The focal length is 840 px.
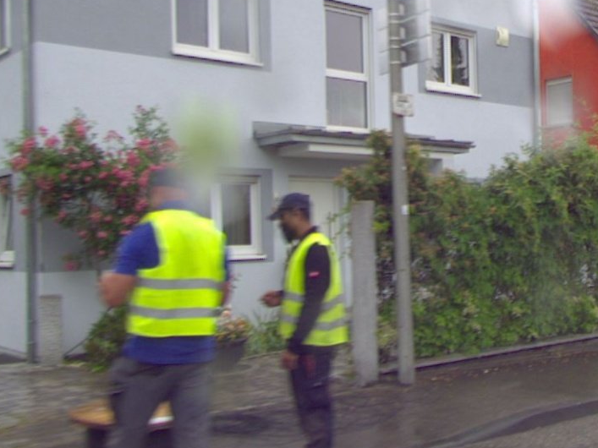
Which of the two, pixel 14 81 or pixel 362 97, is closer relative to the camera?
pixel 14 81

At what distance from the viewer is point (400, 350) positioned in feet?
26.1

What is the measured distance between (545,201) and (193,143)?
17.7 ft

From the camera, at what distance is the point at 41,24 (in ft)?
36.9

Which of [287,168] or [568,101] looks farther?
[568,101]

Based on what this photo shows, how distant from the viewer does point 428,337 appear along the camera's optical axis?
8.44m

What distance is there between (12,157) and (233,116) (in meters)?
3.30

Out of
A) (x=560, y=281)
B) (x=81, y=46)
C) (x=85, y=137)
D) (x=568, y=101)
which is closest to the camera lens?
(x=560, y=281)

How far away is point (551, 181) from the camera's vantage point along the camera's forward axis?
896 centimetres

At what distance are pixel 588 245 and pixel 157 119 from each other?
612 centimetres

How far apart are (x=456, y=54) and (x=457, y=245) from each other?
27.8 feet

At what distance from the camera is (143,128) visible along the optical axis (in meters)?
11.6

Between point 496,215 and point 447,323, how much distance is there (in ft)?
4.16

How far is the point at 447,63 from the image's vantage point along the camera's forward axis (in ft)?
51.0

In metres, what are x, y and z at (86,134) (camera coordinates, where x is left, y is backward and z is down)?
(2.41, -10.19, -1.00)

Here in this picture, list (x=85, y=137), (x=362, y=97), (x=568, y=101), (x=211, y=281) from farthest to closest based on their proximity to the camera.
(x=568, y=101)
(x=362, y=97)
(x=85, y=137)
(x=211, y=281)

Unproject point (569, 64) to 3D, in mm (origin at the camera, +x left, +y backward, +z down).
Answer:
(-7381, -22127, -4187)

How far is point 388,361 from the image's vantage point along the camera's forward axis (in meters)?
8.20

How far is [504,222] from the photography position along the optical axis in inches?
351

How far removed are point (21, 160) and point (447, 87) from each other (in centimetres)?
806

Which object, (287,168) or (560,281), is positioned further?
(287,168)

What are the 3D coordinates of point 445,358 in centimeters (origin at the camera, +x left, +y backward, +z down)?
(-146, -819, 129)

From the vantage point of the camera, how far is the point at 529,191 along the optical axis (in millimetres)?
8917
